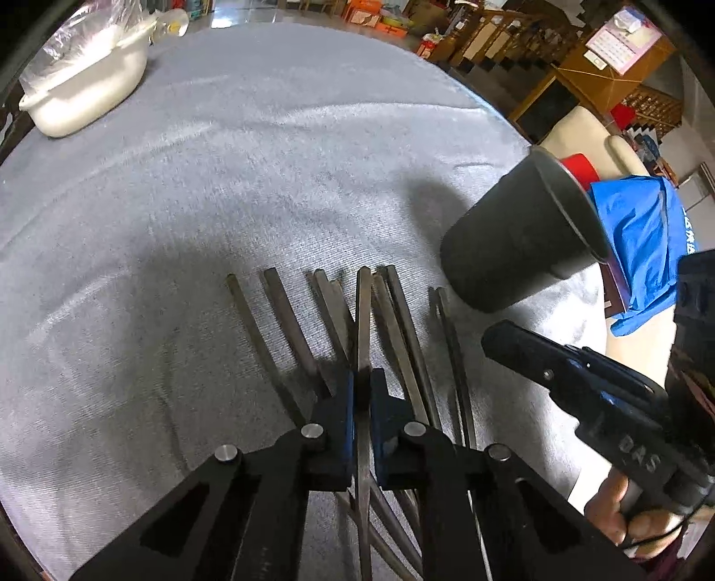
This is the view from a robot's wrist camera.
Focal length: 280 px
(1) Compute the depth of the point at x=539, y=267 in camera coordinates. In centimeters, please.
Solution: About 12.3 centimeters.
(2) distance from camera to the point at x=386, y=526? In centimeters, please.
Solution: About 11.6 centimeters.
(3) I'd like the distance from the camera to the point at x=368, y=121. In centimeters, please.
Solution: About 22.1 centimeters.
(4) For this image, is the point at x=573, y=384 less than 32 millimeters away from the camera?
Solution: No.
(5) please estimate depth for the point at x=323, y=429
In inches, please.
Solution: About 3.1 inches.
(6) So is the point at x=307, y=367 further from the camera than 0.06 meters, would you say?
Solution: Yes.
